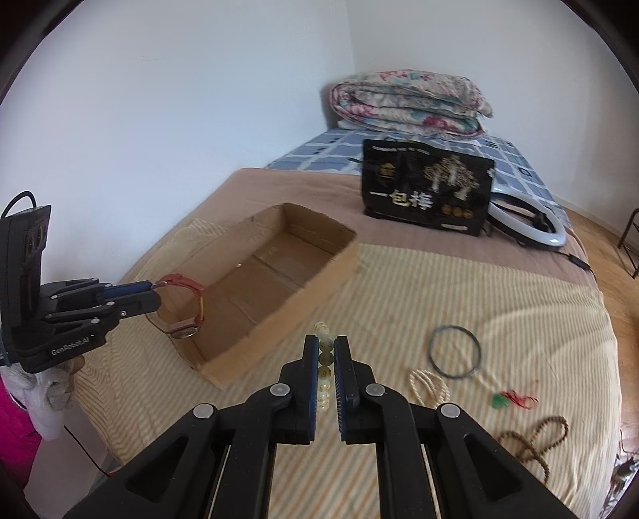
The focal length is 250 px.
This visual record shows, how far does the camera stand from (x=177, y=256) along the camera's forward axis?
16.75 inches

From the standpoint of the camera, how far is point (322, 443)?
200 mm

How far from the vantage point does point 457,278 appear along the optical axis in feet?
1.05

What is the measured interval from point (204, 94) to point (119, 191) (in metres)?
0.34

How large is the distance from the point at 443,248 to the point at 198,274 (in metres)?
0.40

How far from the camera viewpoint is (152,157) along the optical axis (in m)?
0.41

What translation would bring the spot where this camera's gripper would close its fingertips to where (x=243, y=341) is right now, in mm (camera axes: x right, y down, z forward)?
(-75, 24, 92)

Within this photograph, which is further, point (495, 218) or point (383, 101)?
point (383, 101)

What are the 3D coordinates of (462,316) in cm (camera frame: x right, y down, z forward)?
(18.0, 5.1, 27.6)

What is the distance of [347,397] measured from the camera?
75 millimetres

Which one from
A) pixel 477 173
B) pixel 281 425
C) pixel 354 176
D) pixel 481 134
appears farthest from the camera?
pixel 481 134

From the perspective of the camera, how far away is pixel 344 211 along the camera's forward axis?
18.74 inches

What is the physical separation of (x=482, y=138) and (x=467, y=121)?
30.8 cm

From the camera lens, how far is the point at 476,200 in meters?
0.34

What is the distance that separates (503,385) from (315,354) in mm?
252

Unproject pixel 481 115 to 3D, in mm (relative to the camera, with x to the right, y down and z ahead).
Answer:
(690, -703, 719)

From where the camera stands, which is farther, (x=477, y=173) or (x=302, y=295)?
(x=477, y=173)

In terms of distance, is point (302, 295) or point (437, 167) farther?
point (437, 167)

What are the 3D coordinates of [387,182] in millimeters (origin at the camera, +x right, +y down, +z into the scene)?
(116, -166, 398)

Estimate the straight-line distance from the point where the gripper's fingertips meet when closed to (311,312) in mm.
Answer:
181

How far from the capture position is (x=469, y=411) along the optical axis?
0.20 meters

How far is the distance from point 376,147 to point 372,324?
292 millimetres

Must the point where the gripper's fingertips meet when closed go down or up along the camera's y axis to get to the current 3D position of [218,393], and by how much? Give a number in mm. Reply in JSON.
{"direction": "down", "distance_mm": 99}

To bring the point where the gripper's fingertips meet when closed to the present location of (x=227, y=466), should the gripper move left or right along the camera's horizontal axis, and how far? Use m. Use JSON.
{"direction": "left", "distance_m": 0.025}

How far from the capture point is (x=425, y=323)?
0.28 metres

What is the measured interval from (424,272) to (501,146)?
119.1 cm

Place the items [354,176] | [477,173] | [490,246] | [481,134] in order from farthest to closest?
1. [481,134]
2. [354,176]
3. [490,246]
4. [477,173]
